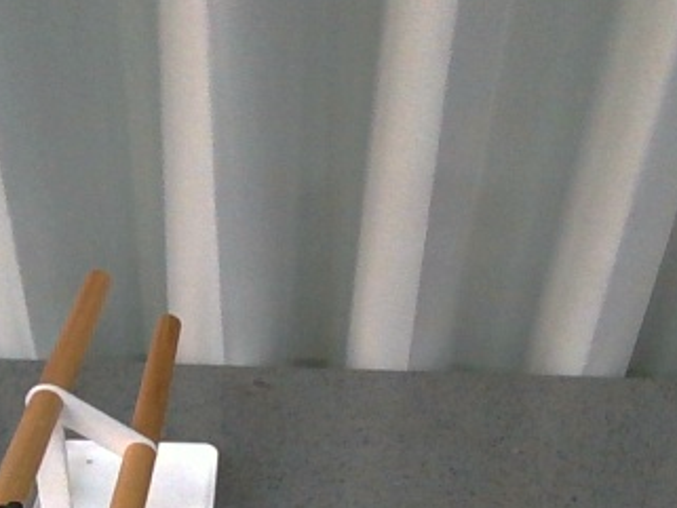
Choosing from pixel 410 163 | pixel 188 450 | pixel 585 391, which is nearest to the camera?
pixel 188 450

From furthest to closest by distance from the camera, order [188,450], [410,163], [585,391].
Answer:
[585,391], [410,163], [188,450]

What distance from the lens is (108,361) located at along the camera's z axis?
67.2 cm

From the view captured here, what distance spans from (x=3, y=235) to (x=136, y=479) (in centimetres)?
30.3

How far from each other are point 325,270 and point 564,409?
0.706 feet

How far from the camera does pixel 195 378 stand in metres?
0.653

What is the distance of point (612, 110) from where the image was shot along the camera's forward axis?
0.617 meters

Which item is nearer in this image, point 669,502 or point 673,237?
point 669,502

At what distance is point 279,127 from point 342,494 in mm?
258

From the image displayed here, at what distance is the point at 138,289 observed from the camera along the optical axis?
69.5cm

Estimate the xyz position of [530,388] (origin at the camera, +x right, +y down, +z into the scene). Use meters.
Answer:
(0.153, 0.108, 0.675)

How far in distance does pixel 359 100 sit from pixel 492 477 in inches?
10.94

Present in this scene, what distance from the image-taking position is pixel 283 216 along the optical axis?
0.642m

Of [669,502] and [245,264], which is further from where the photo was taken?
[245,264]

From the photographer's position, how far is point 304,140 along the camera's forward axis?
24.68 inches

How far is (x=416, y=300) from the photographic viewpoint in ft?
2.162

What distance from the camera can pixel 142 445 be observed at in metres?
0.384

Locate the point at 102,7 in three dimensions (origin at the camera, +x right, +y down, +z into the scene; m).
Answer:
(-0.160, -0.165, 0.584)

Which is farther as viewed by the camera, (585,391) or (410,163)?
(585,391)

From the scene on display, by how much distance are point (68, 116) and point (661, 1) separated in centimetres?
40.2

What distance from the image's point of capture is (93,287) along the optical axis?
469 mm

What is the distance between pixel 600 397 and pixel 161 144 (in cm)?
39.1

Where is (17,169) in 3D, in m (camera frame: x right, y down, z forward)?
(-0.223, -0.058, 0.583)
